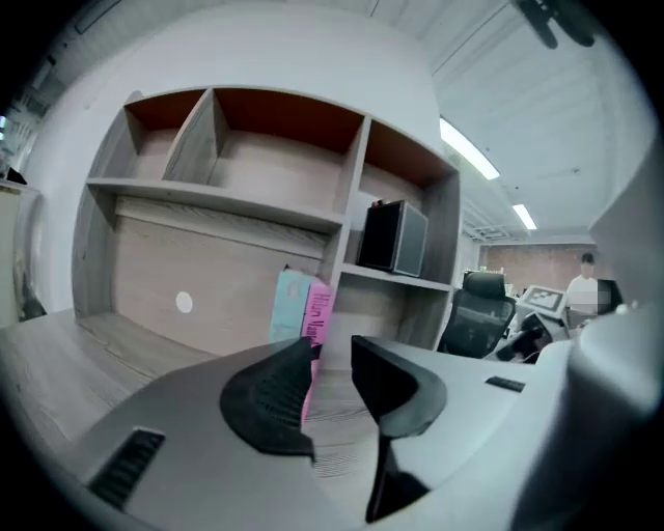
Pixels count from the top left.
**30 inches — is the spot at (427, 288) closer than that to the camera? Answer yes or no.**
Yes.

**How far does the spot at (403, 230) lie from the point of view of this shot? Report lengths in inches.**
9.0 inches.

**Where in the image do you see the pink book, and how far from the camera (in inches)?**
(317, 308), 7.1 inches

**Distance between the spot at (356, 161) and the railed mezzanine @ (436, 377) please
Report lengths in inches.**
This photo doesn't show any railed mezzanine.

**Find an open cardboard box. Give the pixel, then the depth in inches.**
There isn't an open cardboard box in this view.

